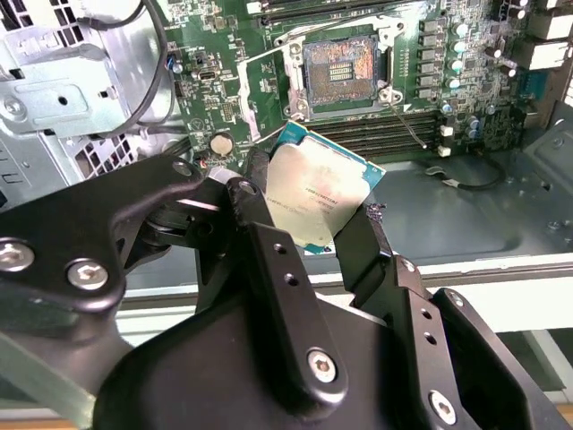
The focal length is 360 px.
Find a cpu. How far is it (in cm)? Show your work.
Location: (318, 193)
Opposite edges: (268, 167), (352, 213)
Apparent size = √((352 − 268)² + (213 − 167)²) = 96 px
Actual size ≈ 4.1 cm
Distance = focal length × actual size ÷ apparent size = 360 × 4.1 ÷ 96 = 15.4 cm
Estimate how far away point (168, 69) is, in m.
0.28
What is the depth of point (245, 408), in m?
0.06
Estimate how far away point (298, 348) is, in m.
0.06
